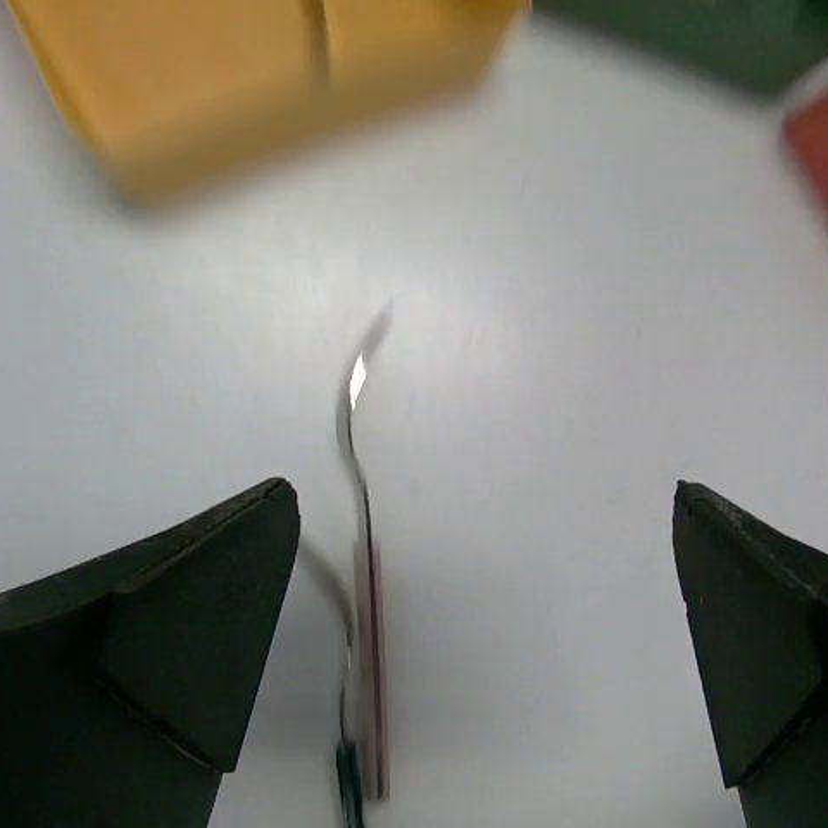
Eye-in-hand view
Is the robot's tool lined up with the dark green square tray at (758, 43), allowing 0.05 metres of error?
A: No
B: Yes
A
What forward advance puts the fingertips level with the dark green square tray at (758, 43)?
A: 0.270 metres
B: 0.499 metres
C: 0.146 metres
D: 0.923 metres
A
